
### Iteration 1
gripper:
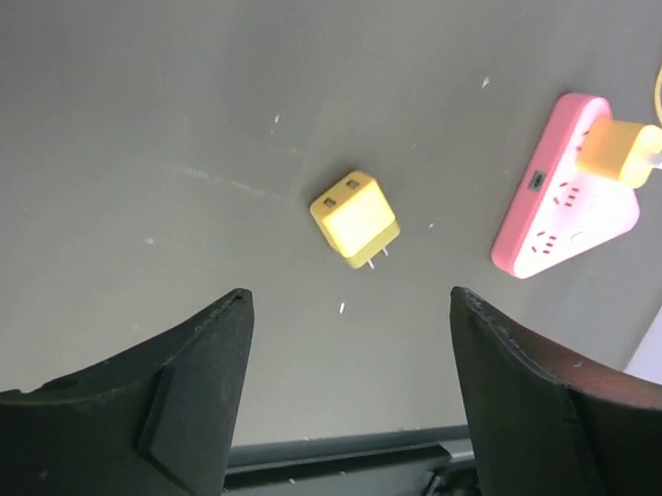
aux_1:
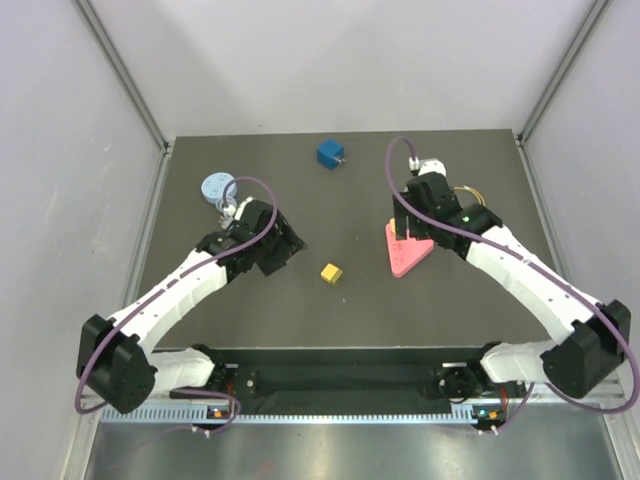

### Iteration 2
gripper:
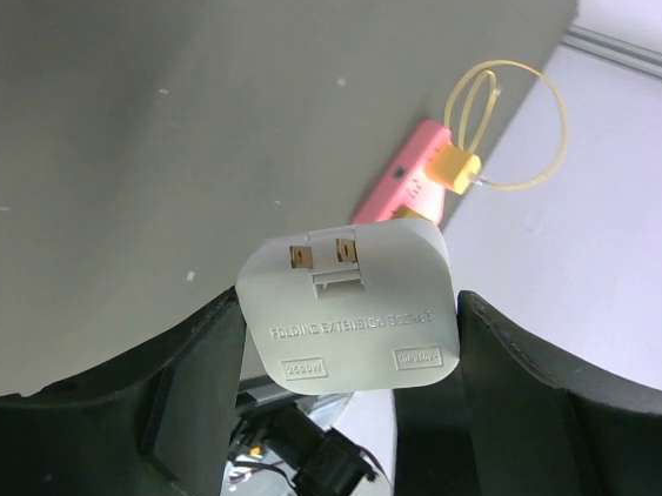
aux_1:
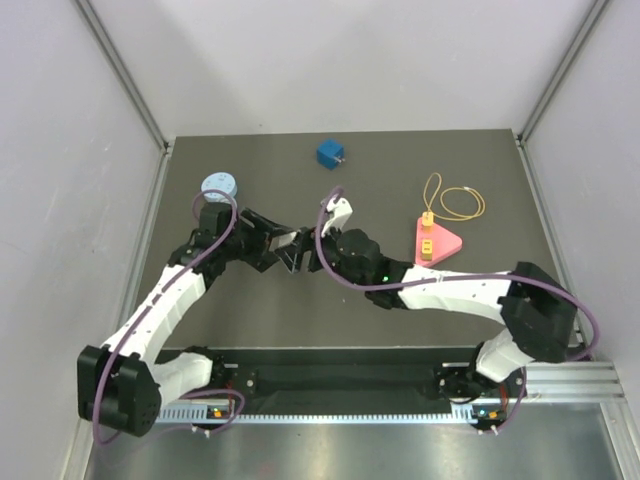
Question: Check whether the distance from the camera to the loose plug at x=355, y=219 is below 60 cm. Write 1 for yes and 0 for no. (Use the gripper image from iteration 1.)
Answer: 1


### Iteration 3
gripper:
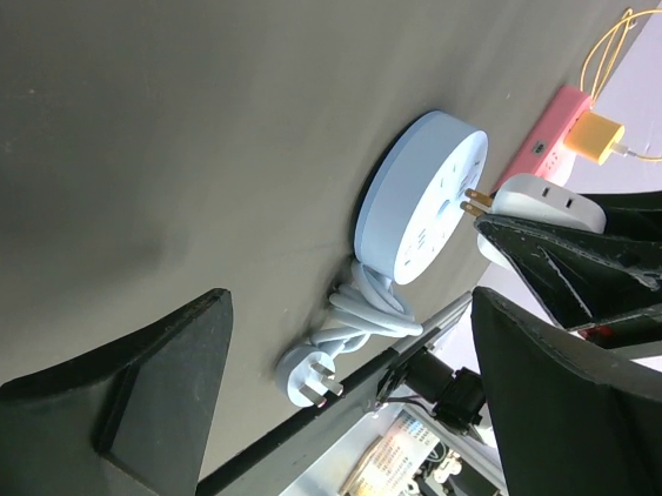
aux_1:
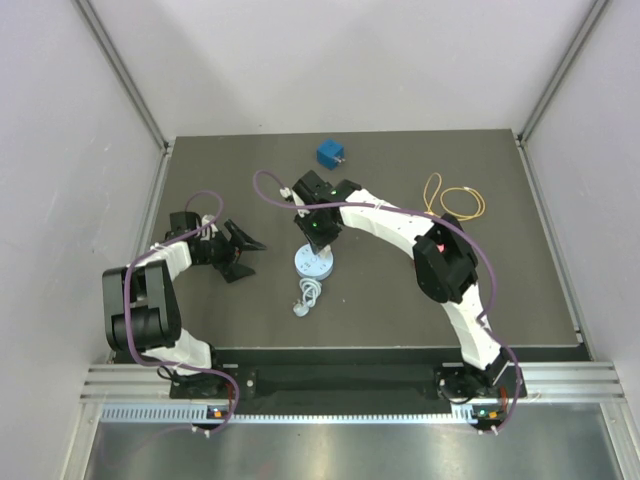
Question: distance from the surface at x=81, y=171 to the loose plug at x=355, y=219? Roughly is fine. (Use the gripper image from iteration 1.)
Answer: approx 14 cm

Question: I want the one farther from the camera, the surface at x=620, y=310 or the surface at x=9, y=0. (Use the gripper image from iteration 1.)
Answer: My answer is the surface at x=620, y=310.

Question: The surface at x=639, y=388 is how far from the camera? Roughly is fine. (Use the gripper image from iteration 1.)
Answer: Depth: 7 cm.

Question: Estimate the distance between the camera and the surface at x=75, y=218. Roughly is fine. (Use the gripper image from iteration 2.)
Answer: Estimated at 24 cm.

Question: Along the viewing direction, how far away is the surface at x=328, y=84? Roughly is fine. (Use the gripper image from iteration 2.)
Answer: Estimated at 34 cm.

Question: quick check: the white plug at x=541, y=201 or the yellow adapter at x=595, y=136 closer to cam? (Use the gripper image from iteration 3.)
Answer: The white plug is closer to the camera.

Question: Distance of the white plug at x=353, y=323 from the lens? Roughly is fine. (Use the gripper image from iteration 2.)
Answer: It's 14 cm away.

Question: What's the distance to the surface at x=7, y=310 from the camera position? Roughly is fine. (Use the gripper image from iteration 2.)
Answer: Around 24 cm.

